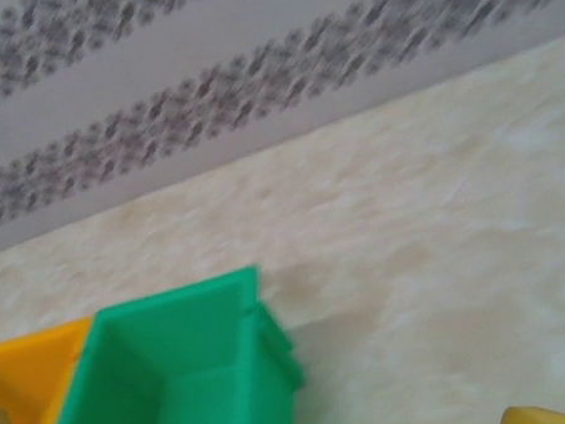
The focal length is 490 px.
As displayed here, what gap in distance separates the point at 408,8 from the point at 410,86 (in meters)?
0.076

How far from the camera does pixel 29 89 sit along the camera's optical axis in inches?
20.05

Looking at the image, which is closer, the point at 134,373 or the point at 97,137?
the point at 134,373

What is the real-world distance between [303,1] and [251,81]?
0.296 feet

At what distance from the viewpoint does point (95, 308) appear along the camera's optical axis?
463 mm

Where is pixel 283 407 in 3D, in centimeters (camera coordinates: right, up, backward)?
(0.1, -11.4, -28.0)

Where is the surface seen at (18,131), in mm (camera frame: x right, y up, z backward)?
(-298, 91, -541)

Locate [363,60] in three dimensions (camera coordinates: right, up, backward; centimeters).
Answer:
(7.8, 14.6, -49.0)

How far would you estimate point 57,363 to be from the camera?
33.9 cm

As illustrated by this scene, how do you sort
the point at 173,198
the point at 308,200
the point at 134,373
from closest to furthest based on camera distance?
the point at 134,373 < the point at 308,200 < the point at 173,198

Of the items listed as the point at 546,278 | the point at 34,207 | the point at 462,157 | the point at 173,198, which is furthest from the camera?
the point at 34,207

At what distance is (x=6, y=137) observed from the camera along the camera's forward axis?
546 millimetres

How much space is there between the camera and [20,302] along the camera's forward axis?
0.531 metres

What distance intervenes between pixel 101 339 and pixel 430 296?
213mm

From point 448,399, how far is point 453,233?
4.95 inches

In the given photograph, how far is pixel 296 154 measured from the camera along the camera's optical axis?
51.6 cm

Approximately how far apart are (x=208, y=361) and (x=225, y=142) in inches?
10.96

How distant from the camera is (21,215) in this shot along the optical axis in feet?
2.019

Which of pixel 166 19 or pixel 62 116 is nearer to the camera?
pixel 166 19

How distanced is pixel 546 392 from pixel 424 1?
34.7 centimetres

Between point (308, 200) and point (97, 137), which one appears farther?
point (97, 137)

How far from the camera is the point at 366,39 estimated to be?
47.7cm

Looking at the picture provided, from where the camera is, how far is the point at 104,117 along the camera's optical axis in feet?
1.738
